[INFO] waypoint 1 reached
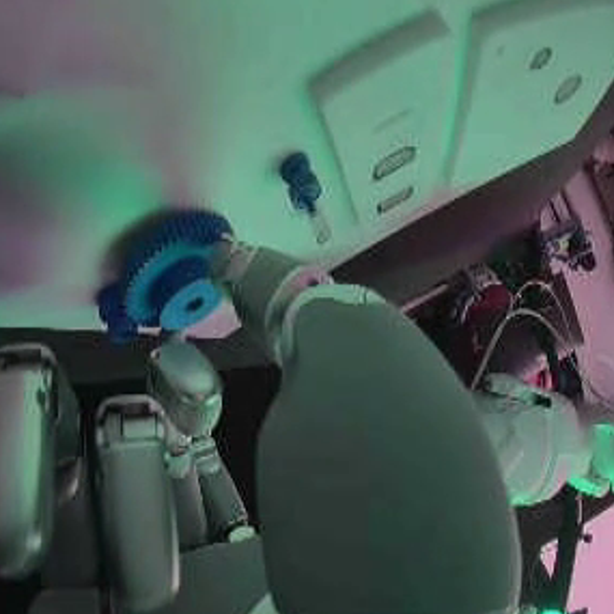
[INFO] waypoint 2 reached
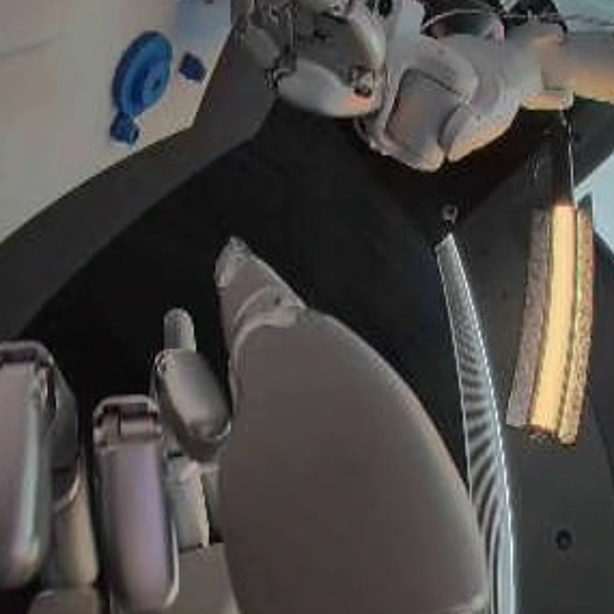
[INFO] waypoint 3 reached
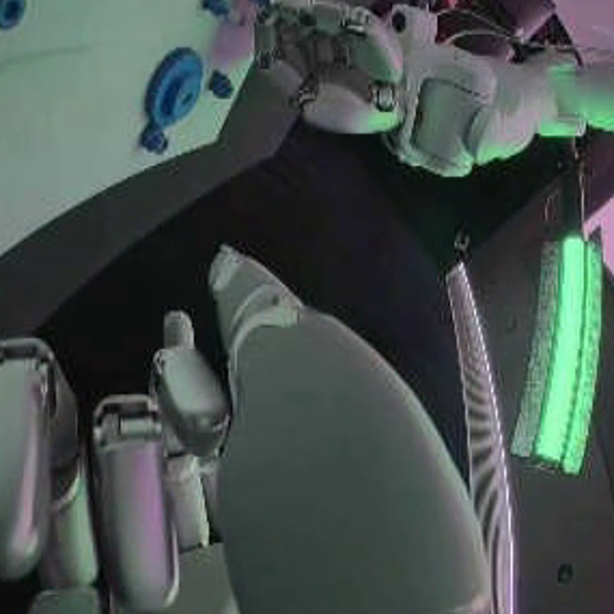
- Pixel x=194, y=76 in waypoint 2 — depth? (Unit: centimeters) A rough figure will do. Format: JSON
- {"value_cm": 26}
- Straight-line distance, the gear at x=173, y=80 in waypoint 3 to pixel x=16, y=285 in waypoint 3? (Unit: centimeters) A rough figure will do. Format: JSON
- {"value_cm": 19}
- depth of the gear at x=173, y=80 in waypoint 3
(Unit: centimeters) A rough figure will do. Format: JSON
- {"value_cm": 20}
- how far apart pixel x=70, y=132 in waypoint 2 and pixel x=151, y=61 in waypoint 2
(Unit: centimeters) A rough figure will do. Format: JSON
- {"value_cm": 8}
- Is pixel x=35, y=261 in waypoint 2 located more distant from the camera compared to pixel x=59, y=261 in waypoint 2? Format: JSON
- {"value": false}
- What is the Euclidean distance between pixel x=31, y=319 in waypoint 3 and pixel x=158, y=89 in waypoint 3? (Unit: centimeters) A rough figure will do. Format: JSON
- {"value_cm": 21}
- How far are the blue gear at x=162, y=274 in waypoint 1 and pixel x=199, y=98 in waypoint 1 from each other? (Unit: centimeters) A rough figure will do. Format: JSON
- {"value_cm": 7}
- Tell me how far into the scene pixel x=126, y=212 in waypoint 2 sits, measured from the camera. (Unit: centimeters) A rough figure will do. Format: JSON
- {"value_cm": 34}
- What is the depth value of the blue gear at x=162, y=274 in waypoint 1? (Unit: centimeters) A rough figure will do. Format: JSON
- {"value_cm": 12}
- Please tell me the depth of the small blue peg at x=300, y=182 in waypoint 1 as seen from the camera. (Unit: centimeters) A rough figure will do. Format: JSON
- {"value_cm": 12}
